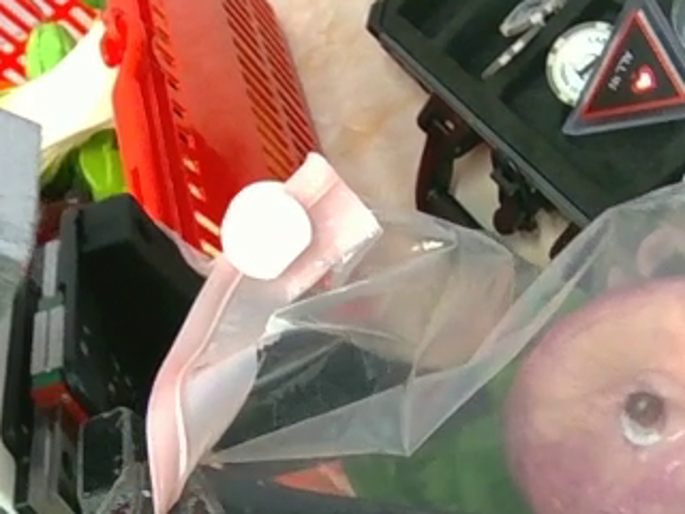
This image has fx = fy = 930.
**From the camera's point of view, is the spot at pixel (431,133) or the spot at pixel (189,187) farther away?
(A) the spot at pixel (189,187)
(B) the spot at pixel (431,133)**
(B) the spot at pixel (431,133)

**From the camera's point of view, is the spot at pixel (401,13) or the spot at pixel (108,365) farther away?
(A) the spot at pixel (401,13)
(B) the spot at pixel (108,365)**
(A) the spot at pixel (401,13)

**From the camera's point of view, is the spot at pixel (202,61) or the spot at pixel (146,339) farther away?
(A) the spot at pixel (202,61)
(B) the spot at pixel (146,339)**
(A) the spot at pixel (202,61)

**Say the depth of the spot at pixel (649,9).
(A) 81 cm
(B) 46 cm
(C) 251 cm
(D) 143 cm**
(B) 46 cm

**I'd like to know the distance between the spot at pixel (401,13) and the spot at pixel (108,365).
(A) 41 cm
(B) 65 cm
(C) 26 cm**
(A) 41 cm

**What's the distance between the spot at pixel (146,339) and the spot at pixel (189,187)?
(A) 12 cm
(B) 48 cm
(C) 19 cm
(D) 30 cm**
(A) 12 cm

